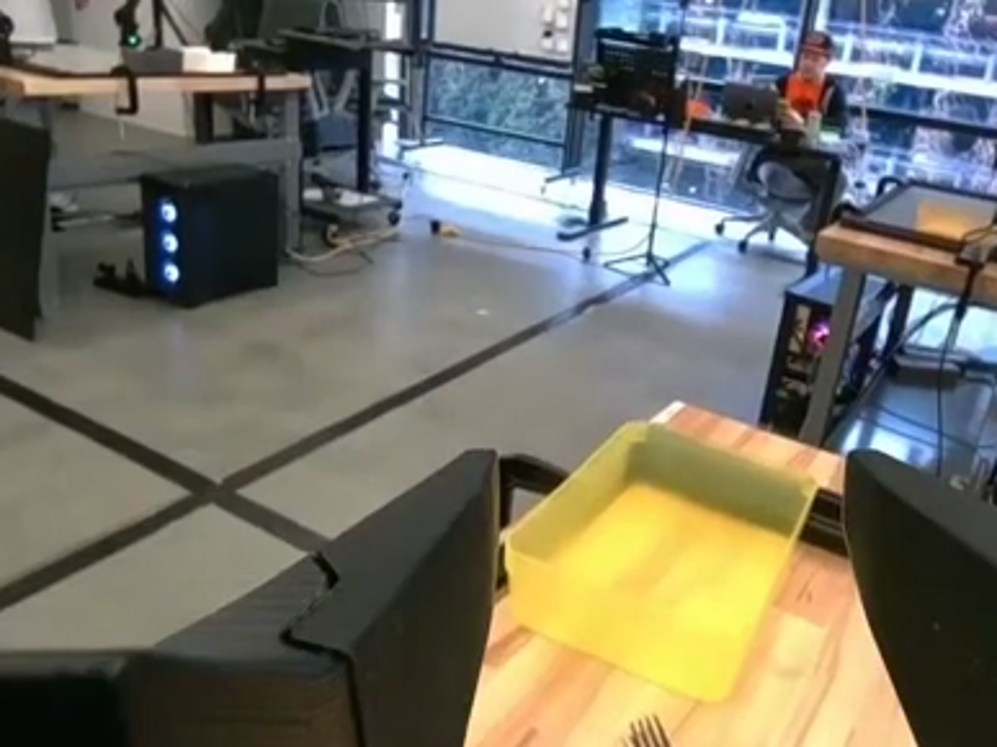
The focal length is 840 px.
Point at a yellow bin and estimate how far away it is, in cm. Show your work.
Location: (647, 552)
Opposite edges: (545, 499), (772, 597)
Size in the image = sqrt((772 - 545)**2 + (597 - 499)**2) = 247 px
Actual size ~ 20.4 cm
Depth = focal length * actual size / size in the image = 840 * 20.4 / 247 = 69.4 cm
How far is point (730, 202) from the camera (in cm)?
480.2
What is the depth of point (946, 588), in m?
0.081
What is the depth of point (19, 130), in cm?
265.7
